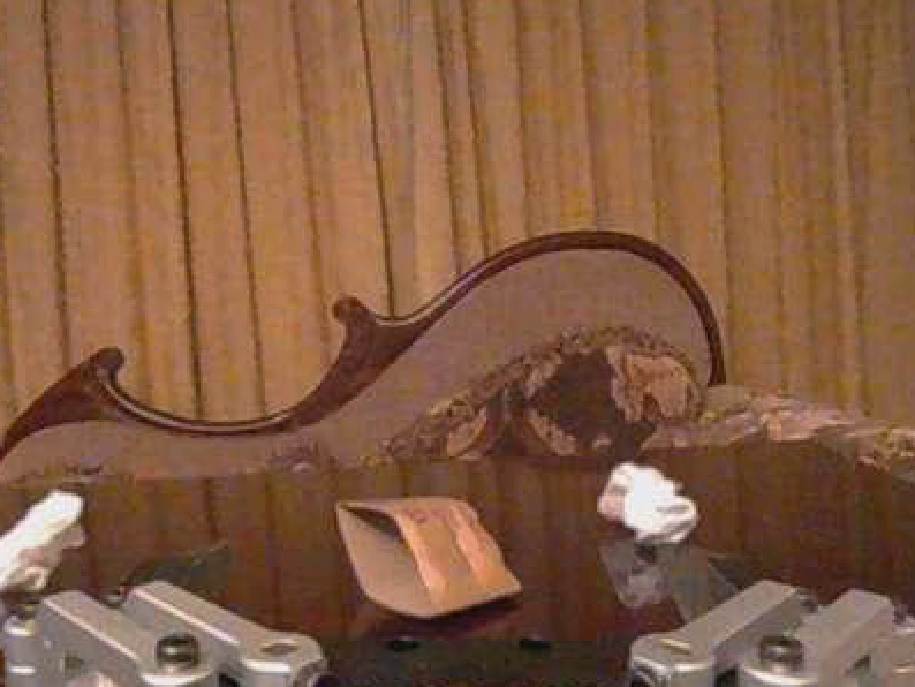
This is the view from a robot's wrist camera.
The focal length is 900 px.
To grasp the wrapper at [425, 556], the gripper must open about eight centimetres.
